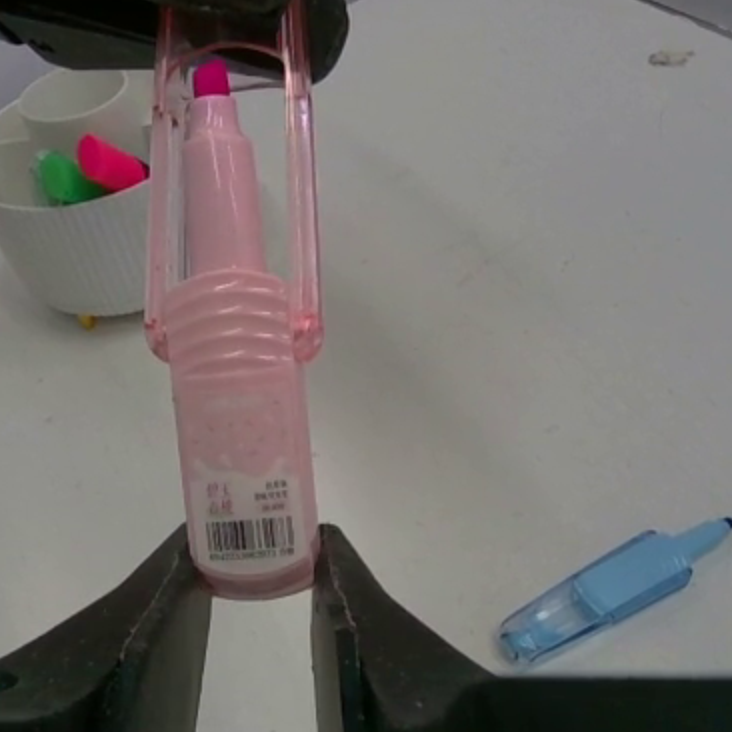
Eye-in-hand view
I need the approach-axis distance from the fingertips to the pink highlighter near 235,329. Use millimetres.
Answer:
Close to 7 millimetres.
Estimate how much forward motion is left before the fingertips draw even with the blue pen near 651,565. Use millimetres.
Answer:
I'd say 87 millimetres.
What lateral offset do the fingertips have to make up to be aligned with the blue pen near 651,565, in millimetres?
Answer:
Just about 152 millimetres right.
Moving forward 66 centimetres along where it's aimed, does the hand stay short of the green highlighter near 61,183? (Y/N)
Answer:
N
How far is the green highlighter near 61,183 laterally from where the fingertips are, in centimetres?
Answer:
About 11.3 centimetres left.
